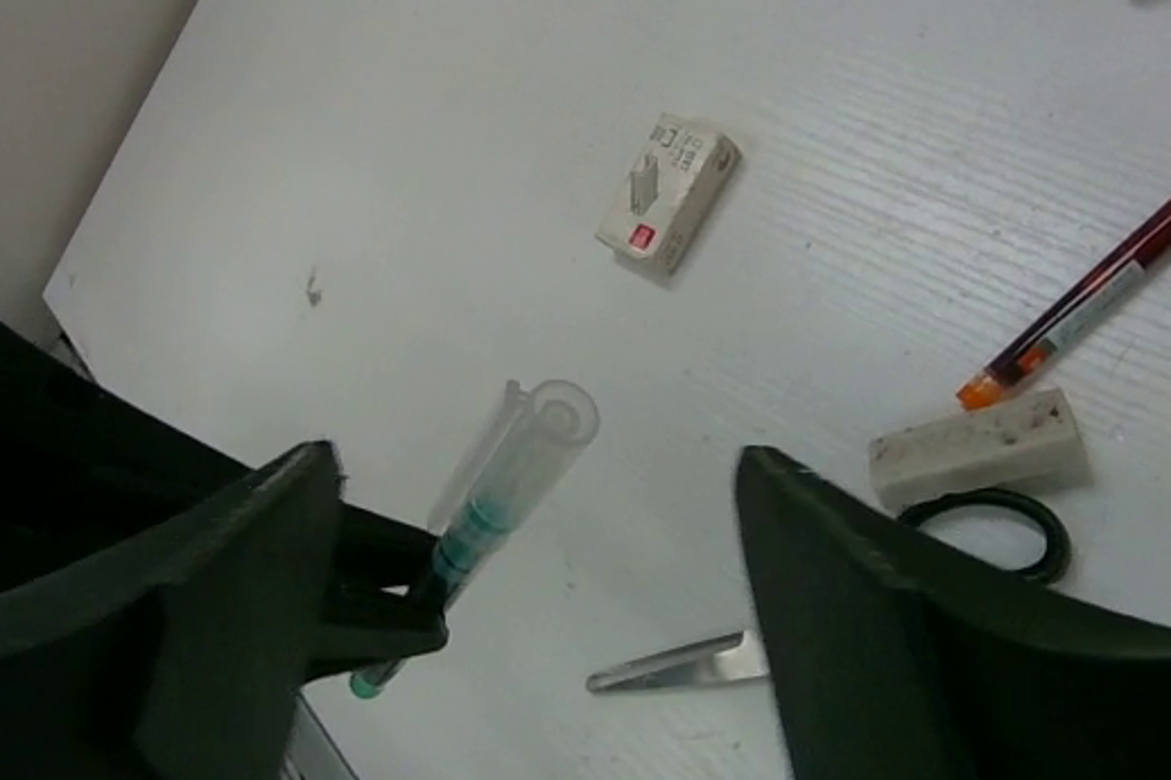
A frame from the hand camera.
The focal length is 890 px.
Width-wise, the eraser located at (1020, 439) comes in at 2.0 centimeters.
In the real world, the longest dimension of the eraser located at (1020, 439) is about 5.4 centimeters.
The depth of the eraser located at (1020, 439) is 23.2 centimeters.
